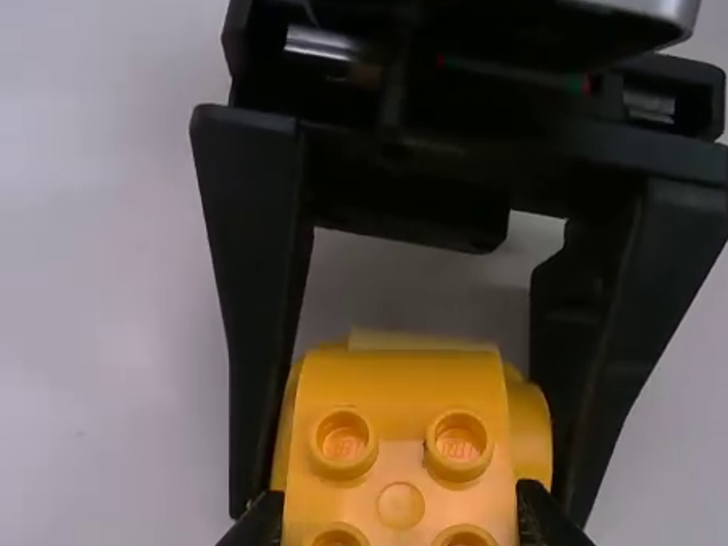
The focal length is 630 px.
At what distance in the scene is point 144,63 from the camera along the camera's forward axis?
25.8 cm

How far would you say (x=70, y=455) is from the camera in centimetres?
15.2

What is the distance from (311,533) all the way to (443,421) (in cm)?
2.3

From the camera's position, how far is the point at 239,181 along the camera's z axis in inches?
4.53

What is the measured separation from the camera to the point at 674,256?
0.375 ft

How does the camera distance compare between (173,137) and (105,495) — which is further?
(173,137)

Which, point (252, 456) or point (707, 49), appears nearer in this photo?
point (252, 456)

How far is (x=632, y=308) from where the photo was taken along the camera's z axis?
116 mm

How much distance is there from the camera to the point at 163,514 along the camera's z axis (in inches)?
5.66

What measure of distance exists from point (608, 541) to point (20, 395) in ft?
0.489

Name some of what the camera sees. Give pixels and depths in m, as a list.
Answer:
- rounded yellow block (400, 504): 0.084 m

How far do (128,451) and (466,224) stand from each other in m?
0.099

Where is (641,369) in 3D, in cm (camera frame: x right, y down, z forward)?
(5.3, 1.9, 11.7)

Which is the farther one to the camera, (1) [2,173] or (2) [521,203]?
(1) [2,173]

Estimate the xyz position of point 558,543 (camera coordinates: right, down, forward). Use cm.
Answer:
(2.2, 3.1, 7.0)

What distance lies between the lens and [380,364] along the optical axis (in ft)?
0.325

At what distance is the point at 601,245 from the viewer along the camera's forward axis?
0.420 ft

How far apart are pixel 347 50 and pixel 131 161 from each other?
12.5 cm
